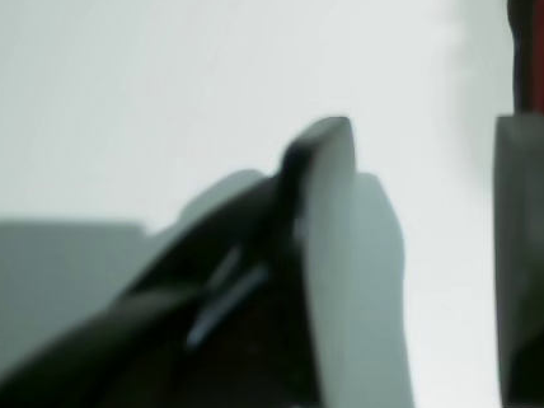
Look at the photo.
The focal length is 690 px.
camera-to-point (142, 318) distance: 78 mm.
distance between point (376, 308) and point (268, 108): 55 mm.
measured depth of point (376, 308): 158 mm.
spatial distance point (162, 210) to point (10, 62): 48 mm.
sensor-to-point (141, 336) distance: 74 mm.
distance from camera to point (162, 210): 165 mm.
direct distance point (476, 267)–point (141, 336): 106 mm.
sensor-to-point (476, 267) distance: 160 mm.
